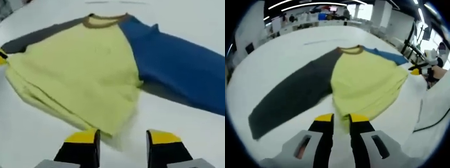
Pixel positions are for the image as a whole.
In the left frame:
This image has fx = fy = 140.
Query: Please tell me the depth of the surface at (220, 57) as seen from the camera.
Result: 178 millimeters
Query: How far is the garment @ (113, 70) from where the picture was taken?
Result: 213 millimeters
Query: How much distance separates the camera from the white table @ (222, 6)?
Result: 297 millimeters
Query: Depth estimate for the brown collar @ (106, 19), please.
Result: 342 millimeters
